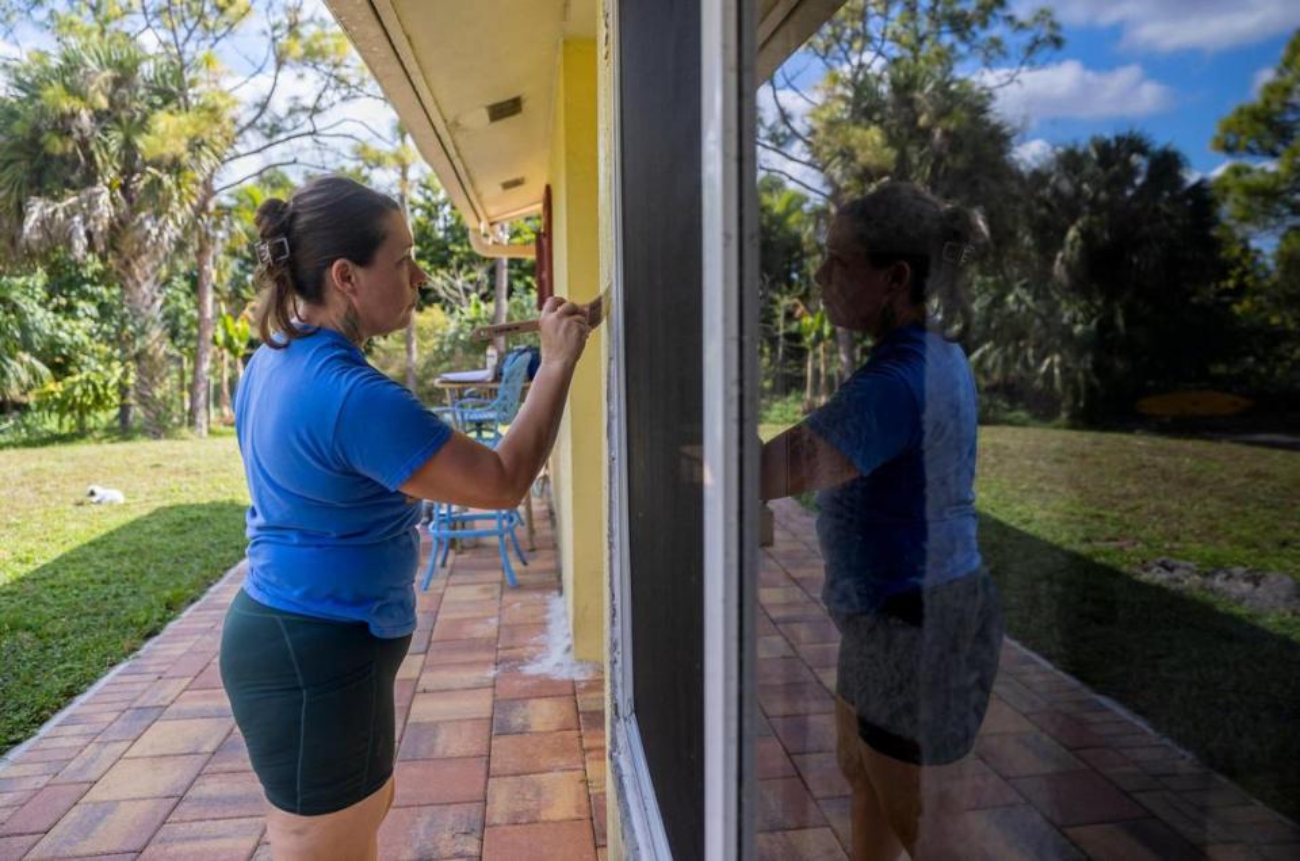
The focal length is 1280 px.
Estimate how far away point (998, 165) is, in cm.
163.0
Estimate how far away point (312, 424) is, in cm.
210.6
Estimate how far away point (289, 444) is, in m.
2.141
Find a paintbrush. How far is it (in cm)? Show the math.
Location: (532, 325)
Edge pixels: (470, 336), (608, 306)
Apparent size = √((608 − 470)² + (336 − 306)²) = 141 px
Actual size ≈ 28.7 cm
Distance = focal length × actual size ÷ apparent size = 1280 × 28.7 ÷ 141 = 260.5 cm
